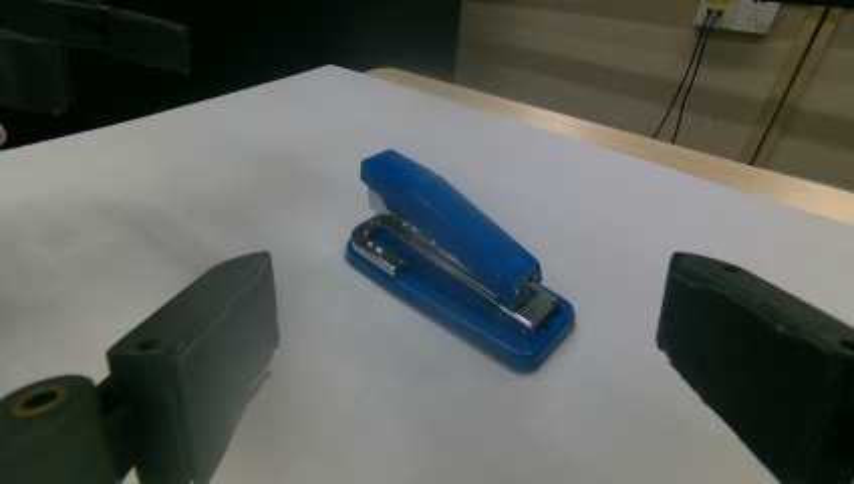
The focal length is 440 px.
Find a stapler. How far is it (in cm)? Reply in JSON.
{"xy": [458, 255], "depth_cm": 21.5}
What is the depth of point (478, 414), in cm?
18.4
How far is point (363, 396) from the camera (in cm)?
19.1
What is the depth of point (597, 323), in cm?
22.4
